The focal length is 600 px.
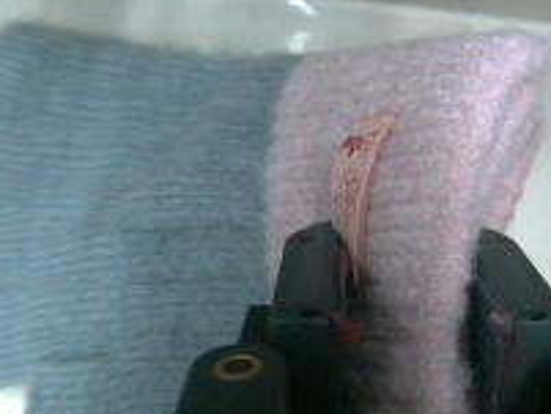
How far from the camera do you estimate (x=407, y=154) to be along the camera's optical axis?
9.5 cm

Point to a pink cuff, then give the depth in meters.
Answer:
(431, 132), 0.095 meters

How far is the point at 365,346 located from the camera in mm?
89

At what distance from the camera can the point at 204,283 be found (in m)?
0.141

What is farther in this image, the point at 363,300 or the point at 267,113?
the point at 267,113

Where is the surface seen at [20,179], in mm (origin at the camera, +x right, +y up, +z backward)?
(-68, 7, -170)

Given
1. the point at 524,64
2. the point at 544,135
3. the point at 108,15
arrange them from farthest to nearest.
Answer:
the point at 108,15 > the point at 544,135 > the point at 524,64

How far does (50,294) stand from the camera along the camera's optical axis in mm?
151

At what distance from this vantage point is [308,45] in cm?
16.3

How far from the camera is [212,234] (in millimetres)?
141

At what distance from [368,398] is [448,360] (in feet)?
0.045

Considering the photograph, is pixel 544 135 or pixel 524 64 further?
pixel 544 135

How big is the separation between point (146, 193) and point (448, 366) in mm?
92

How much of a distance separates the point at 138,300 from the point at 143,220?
1.9 cm

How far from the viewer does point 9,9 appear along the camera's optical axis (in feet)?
0.637

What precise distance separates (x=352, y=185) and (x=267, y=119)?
0.052 metres

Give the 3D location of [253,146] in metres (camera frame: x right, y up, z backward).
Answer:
(-0.005, 0.014, -0.143)

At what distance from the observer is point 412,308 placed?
85mm
